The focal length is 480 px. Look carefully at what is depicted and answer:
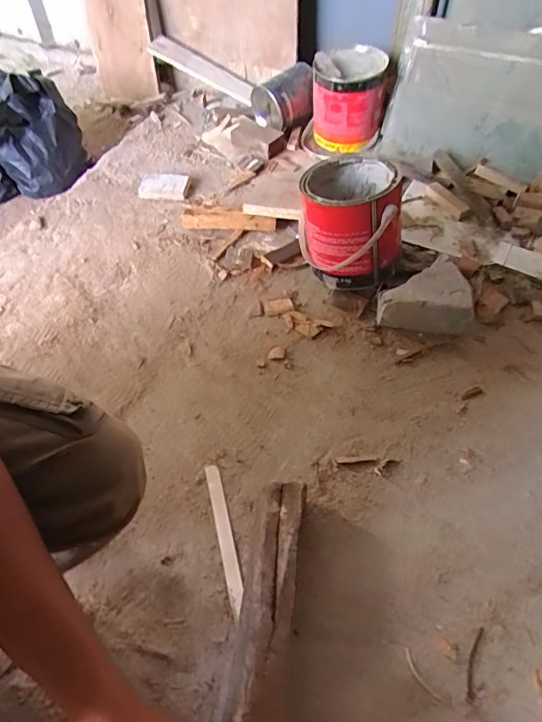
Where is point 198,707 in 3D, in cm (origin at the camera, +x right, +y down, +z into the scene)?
(-7.3, 34.7, 48.3)

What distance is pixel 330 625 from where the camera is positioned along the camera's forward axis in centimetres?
52.2

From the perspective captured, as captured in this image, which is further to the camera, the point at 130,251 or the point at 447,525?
the point at 130,251

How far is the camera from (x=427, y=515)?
591mm

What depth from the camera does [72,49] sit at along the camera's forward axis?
4.879 feet

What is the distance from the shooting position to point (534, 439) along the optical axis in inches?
25.75

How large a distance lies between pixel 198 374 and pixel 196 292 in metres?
0.171

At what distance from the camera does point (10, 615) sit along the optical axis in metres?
0.330

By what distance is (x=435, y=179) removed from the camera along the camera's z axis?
96.7 centimetres

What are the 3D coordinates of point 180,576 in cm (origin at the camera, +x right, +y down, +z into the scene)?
(-10.5, 25.0, 55.9)

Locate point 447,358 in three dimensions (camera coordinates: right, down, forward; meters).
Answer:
(0.268, -0.004, 0.733)

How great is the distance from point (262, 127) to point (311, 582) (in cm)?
96.9

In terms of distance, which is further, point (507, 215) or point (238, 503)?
point (507, 215)

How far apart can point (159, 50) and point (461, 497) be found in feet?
3.921

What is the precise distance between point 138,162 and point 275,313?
548mm

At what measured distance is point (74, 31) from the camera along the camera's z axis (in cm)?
144.6

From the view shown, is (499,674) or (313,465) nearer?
(499,674)

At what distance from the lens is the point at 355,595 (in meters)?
0.541

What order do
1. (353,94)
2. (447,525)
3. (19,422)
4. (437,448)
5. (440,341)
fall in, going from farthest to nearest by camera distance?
(353,94), (440,341), (437,448), (447,525), (19,422)

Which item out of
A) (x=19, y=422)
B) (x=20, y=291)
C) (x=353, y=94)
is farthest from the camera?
(x=353, y=94)

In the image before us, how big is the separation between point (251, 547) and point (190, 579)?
77 millimetres

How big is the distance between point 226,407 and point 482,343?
0.413 metres

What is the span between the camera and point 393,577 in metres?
0.551
